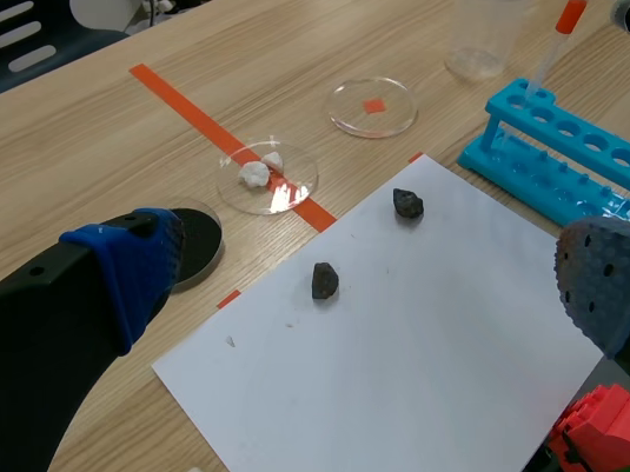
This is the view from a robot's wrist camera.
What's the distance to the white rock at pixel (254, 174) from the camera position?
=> 16.0 in
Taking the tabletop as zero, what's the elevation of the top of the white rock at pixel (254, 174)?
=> 0.6 in
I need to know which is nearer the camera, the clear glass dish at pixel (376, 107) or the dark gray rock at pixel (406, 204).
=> the dark gray rock
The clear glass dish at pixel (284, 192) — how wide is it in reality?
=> 3.6 in
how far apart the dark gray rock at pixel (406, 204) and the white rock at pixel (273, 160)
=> 5.0 in
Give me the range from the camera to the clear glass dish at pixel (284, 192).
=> 16.2 in
